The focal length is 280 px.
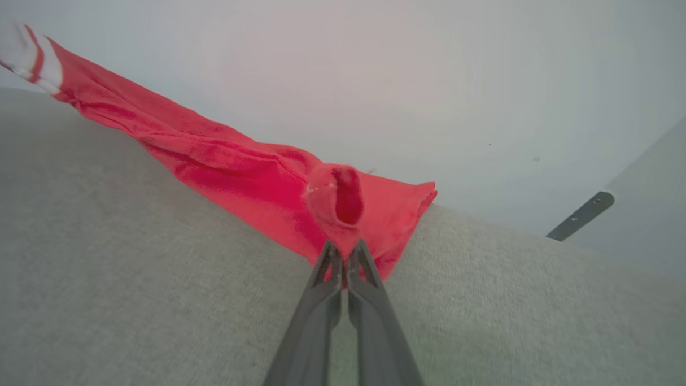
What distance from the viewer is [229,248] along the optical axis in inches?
7.99

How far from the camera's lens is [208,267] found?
0.192 m

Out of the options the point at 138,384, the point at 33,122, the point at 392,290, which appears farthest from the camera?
the point at 33,122

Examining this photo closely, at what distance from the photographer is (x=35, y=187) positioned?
0.225 meters

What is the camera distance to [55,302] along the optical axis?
0.167 meters

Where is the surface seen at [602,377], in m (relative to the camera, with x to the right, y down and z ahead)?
(0.175, 0.125, 0.177)

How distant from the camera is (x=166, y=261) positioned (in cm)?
19.2

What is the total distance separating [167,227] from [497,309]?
0.839 feet

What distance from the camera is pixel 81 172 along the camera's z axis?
24.1 cm

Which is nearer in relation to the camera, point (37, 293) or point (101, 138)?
point (37, 293)

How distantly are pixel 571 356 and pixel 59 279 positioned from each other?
0.353m

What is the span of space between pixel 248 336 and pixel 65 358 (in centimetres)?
10.4

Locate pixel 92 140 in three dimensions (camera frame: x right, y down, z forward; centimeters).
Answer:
(-25.2, -5.3, 27.2)

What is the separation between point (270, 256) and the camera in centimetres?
20.1

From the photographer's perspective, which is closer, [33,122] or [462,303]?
[462,303]

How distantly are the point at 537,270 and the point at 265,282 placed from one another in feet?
0.730

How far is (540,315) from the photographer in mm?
205
